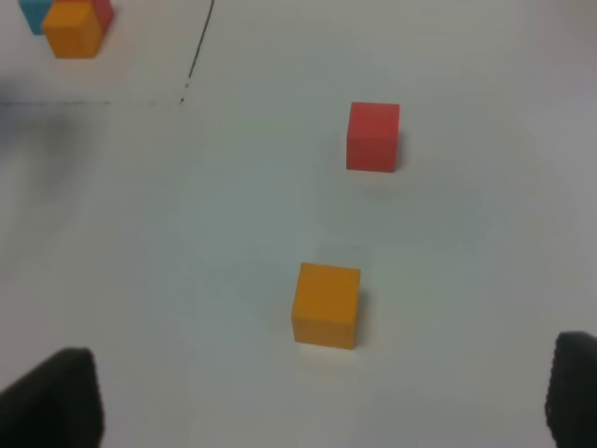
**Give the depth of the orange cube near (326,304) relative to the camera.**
14.0 inches.

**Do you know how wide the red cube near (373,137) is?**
Looks like 1.6 inches.

